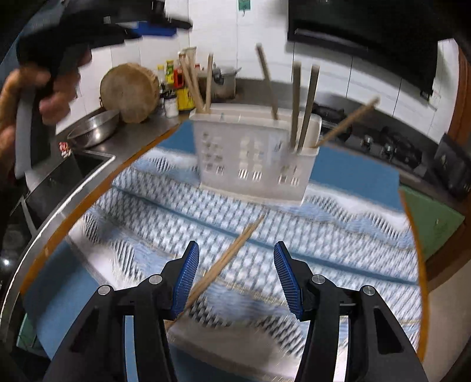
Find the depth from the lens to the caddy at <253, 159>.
It's 10.2 inches away.
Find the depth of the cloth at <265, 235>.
It's 10.4 inches away.
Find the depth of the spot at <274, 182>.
It's 11.1 inches away.
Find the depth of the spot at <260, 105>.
It's 32.8 inches away.
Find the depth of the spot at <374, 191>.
It's 12.8 inches away.
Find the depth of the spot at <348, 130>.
It's 24.4 inches away.
